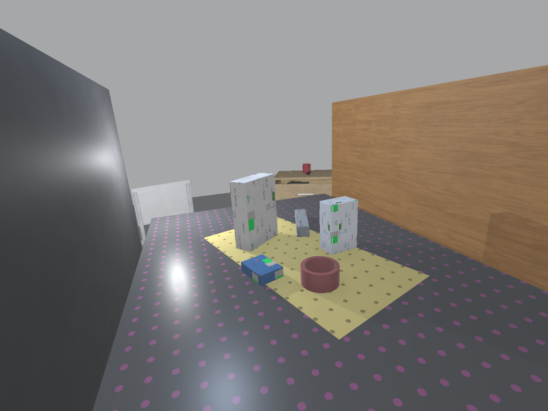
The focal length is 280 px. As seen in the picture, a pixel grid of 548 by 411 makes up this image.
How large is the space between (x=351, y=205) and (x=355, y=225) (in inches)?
2.83

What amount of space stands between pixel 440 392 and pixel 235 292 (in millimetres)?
438

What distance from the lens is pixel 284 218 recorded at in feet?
3.852

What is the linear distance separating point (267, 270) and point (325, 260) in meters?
0.153

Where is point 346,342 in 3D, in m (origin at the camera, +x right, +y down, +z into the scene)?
(0.132, 0.250, 0.505)

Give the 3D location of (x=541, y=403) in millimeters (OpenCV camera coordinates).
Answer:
(369, 273, 381)

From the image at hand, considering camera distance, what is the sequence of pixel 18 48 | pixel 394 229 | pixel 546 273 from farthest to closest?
1. pixel 394 229
2. pixel 546 273
3. pixel 18 48

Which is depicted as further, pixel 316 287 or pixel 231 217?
pixel 231 217

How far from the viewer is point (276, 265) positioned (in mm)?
732

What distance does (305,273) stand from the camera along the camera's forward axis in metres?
0.658

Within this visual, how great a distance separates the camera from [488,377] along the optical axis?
0.422m

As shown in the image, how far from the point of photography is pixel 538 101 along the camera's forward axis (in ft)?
2.035

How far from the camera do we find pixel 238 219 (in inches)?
34.57

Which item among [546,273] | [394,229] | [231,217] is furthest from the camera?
[231,217]

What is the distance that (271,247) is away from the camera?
0.907 metres

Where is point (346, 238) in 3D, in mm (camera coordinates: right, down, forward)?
(224, 102, 846)

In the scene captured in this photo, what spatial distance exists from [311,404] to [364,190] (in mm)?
1019

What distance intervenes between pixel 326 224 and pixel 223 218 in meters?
0.545

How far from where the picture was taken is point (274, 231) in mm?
987

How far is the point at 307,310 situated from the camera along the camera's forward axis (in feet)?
1.950

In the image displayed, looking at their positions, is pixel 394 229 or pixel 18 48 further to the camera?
pixel 394 229

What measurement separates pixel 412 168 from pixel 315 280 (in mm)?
610
